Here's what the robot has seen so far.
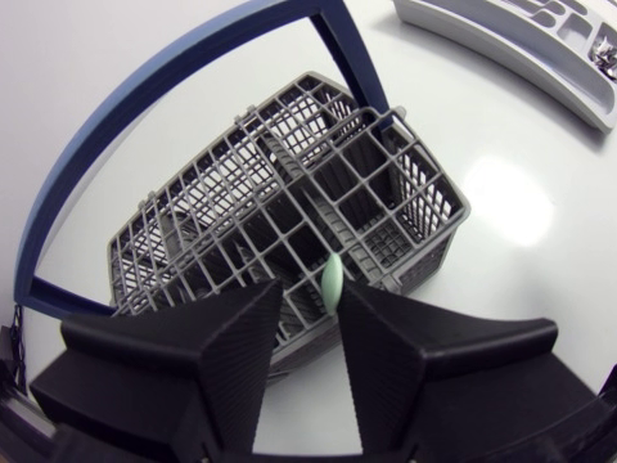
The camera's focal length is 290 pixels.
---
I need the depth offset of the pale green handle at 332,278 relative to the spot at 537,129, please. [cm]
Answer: -12.6 centimeters
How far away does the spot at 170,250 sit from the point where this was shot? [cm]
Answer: 17.2 centimeters
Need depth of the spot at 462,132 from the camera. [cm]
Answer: 25.5 centimeters
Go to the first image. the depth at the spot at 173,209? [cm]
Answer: 18.2 centimeters
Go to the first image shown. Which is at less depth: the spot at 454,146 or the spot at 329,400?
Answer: the spot at 329,400
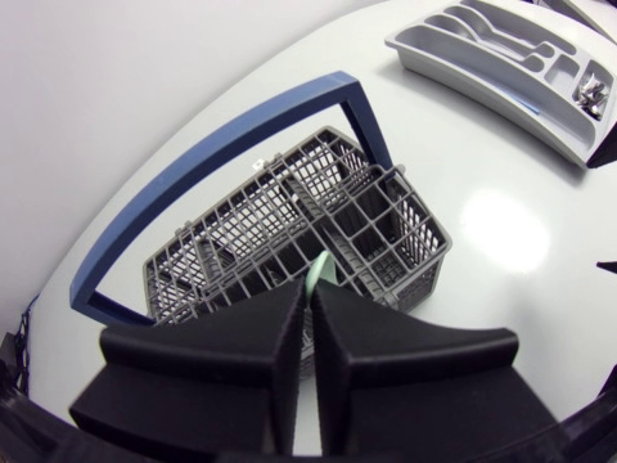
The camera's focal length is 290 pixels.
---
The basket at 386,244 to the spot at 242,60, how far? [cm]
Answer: 57.9 centimeters
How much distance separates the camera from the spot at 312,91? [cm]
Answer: 12.4 centimeters
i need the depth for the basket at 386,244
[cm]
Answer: 17.4 centimeters
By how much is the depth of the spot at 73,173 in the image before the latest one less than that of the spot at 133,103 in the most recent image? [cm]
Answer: 39.7 centimeters
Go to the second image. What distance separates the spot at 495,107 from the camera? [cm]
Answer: 31.1 centimeters
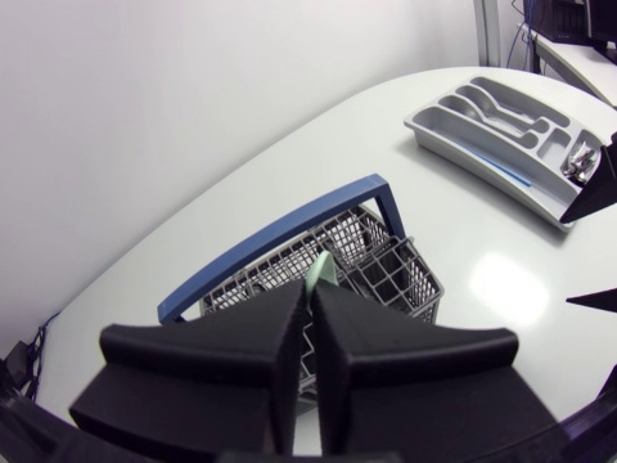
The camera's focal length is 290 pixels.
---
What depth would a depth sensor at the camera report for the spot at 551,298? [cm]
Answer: 27.5 centimeters
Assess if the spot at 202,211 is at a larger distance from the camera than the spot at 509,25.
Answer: no
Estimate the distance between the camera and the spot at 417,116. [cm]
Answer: 50.3 centimeters
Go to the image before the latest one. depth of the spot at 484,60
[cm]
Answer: 32.9 centimeters
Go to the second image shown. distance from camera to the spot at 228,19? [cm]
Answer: 47.2 centimeters
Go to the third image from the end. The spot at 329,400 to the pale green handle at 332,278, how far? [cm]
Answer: 17.6 centimeters
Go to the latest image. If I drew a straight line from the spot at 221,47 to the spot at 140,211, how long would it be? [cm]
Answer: 42.5 centimeters
